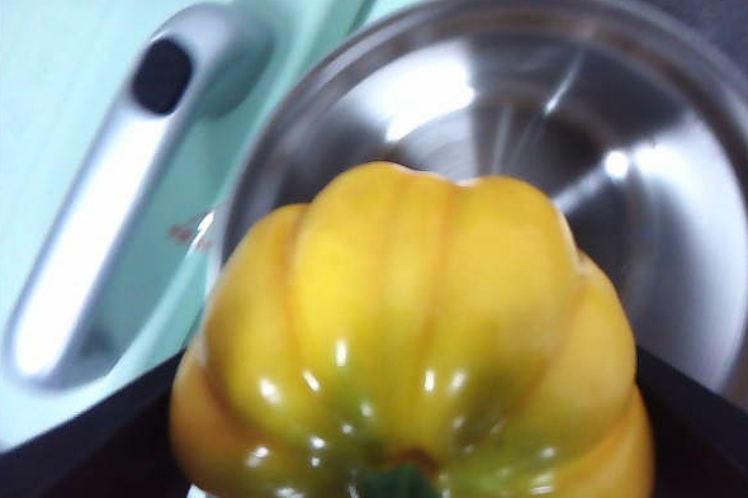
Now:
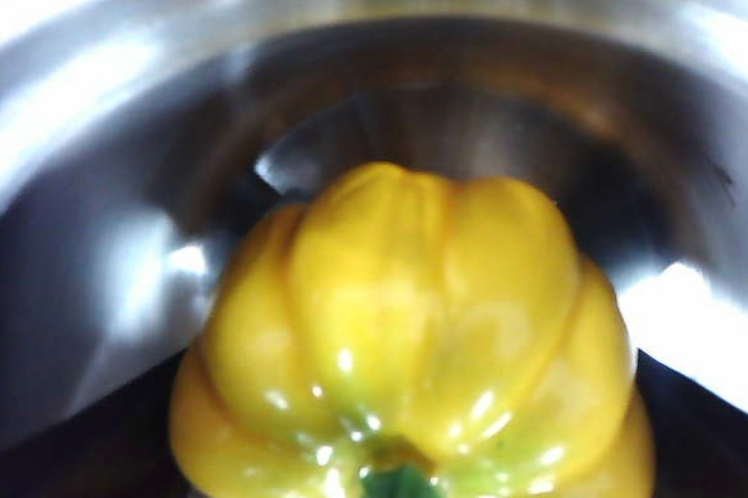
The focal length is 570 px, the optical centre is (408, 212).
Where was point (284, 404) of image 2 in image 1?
moved
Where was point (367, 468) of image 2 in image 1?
moved
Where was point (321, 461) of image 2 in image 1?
moved
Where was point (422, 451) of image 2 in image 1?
moved
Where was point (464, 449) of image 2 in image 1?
moved
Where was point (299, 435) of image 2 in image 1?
moved
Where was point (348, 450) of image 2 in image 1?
moved
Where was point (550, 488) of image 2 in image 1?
moved
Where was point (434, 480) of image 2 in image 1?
moved
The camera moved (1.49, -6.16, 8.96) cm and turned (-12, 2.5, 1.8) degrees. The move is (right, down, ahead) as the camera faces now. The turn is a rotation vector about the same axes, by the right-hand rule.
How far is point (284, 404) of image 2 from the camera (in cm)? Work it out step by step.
Match in image 1: it moved, so can't triangulate
Depth ≈ 6.7 cm
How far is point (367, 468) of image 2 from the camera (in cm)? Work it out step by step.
Match in image 1: it moved, so can't triangulate
Depth ≈ 6.6 cm
